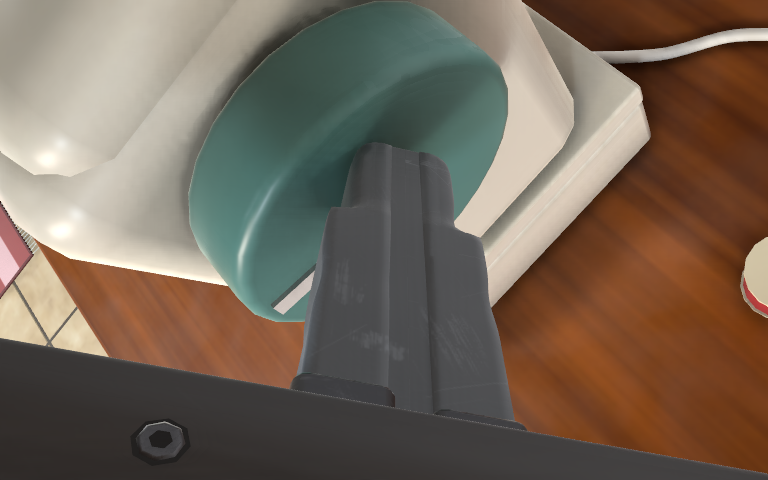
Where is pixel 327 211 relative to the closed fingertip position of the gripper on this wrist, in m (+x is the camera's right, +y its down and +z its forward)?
(-0.015, 0.005, 0.001)

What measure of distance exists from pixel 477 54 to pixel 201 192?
0.067 meters

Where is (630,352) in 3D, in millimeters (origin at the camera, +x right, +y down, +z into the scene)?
(121, 55, 342)

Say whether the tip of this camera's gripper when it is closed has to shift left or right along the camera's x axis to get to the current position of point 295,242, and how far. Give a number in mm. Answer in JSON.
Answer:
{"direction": "left", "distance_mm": 22}

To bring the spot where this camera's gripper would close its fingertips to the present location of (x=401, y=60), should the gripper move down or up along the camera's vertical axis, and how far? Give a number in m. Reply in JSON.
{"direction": "up", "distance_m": 0.024}

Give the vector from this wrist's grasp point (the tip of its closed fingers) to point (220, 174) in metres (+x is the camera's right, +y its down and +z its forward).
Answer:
(-0.036, -0.002, -0.010)

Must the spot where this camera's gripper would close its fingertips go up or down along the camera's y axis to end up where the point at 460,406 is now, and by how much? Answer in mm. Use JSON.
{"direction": "down", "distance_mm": 32}

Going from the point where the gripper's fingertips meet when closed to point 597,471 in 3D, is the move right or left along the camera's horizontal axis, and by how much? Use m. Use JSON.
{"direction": "right", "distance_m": 0.018}

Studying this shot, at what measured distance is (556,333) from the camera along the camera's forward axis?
358 millimetres

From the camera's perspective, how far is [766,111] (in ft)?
1.096

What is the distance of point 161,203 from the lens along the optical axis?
15.6 cm

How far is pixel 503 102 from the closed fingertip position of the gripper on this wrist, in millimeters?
41

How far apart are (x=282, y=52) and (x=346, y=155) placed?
0.024m

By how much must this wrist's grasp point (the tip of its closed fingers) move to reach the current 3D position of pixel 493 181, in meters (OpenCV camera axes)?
(0.040, -0.011, 0.118)

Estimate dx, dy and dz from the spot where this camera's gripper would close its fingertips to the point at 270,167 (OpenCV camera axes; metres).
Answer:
(-0.024, -0.003, -0.017)

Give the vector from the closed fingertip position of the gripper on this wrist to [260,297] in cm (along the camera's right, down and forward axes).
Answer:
(-3.0, 2.5, 0.7)

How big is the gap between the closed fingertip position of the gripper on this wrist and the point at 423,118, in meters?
0.017

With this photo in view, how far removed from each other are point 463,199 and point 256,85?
7.7 centimetres

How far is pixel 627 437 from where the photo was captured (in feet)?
1.102

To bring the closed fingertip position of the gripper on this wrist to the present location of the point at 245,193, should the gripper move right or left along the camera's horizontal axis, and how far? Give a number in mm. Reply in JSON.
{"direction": "left", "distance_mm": 30}
